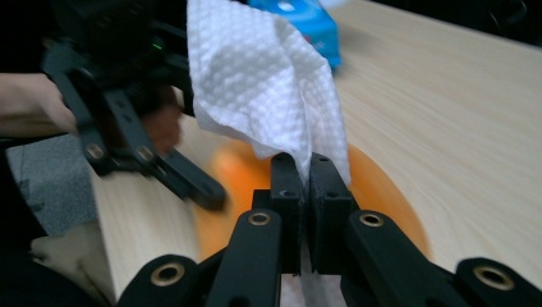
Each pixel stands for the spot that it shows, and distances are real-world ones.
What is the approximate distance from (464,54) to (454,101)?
0.426ft

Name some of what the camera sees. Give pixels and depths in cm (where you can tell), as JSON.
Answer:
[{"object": "wipe", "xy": [262, 77], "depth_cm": 10.0}, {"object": "plush ball", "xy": [377, 186]}]

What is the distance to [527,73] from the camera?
358 millimetres

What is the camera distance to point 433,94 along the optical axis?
34.5 cm

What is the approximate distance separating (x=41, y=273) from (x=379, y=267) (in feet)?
1.16

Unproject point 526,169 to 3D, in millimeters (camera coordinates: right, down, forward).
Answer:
(234, 15, 253)

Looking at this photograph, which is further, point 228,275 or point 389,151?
point 389,151

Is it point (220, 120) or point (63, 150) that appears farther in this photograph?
point (63, 150)

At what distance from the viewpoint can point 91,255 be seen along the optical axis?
311mm

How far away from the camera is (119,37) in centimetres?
16.0

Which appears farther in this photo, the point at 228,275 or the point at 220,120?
the point at 220,120

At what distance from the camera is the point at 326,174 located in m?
0.09

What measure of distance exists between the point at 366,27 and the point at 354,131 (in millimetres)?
292

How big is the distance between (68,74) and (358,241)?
173 mm

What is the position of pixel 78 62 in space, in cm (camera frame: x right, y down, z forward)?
(-10.8, -5.1, 15.5)

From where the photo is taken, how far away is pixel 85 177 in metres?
1.21

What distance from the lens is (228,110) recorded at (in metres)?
0.11

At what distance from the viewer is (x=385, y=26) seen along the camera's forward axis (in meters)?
0.50
